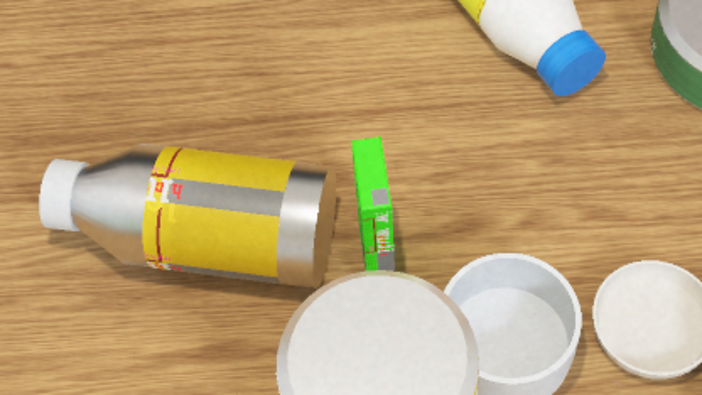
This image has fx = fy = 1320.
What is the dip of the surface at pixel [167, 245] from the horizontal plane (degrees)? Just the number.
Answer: 65
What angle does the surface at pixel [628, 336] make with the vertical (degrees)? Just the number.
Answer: 90
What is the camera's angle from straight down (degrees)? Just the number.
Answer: 30
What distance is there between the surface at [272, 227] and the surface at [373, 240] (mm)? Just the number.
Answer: 42
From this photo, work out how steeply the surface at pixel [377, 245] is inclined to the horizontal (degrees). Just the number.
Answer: 90
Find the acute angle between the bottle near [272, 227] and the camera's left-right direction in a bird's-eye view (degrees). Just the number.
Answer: 10
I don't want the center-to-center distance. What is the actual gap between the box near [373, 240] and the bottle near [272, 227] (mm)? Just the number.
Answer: 12
